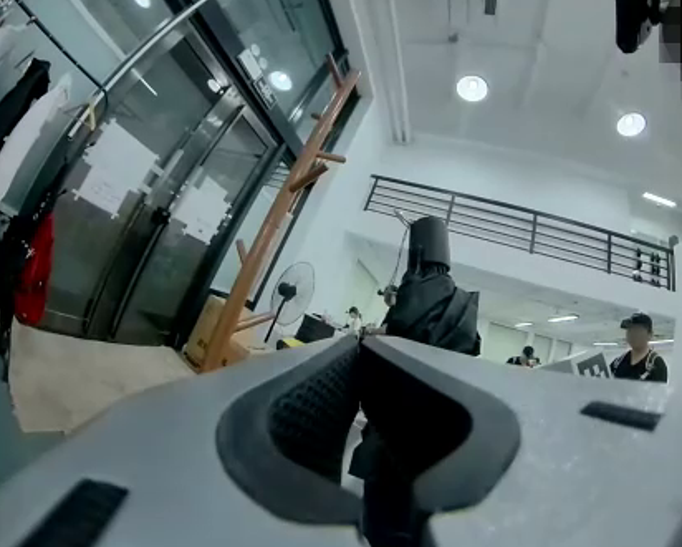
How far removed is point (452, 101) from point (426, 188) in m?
1.669

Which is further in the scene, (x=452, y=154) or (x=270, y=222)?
(x=452, y=154)

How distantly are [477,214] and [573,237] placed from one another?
68.26 inches

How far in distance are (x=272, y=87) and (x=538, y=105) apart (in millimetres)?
4089

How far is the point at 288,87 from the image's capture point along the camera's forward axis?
2318 millimetres

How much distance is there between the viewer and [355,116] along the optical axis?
3.468m

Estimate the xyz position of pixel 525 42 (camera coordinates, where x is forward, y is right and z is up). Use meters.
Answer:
(1.953, 2.553, 2.997)

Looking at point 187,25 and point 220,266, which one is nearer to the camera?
point 187,25

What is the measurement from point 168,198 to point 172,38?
1194 millimetres

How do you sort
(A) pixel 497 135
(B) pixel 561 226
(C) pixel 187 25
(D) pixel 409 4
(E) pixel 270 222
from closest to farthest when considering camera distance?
(E) pixel 270 222 → (C) pixel 187 25 → (D) pixel 409 4 → (B) pixel 561 226 → (A) pixel 497 135

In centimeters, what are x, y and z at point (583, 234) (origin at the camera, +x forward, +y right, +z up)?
(308.9, 399.1, 42.9)

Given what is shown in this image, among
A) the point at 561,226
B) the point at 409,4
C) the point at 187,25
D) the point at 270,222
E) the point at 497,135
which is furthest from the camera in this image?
the point at 497,135

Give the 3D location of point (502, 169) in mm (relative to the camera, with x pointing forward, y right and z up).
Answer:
(3796, 2987, 1789)

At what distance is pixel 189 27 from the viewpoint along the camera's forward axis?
110.0 centimetres

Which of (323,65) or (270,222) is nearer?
(270,222)

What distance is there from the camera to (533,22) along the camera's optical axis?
1.639 metres

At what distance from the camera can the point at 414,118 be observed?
166.12 inches

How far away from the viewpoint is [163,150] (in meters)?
1.475

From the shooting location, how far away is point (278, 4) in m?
1.605

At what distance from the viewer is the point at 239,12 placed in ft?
4.466

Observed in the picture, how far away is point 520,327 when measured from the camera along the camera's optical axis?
5.872 metres

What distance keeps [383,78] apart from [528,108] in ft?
8.320

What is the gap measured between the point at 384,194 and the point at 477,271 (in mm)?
2074
